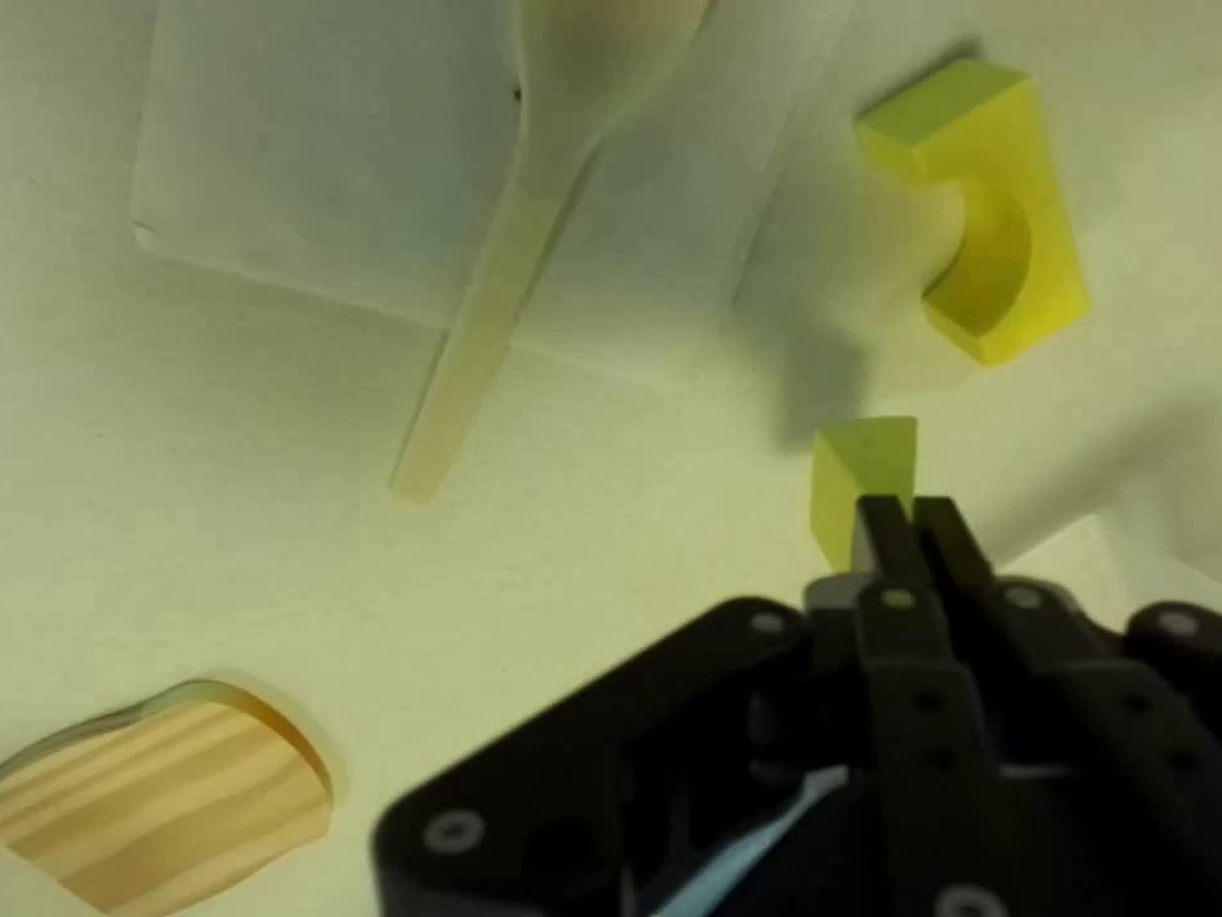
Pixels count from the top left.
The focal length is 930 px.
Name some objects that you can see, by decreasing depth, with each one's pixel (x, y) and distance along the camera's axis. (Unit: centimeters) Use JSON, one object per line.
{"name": "yellow arch block", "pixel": [1015, 280], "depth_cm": 22.0}
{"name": "wooden spoon", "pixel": [584, 65], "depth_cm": 19.0}

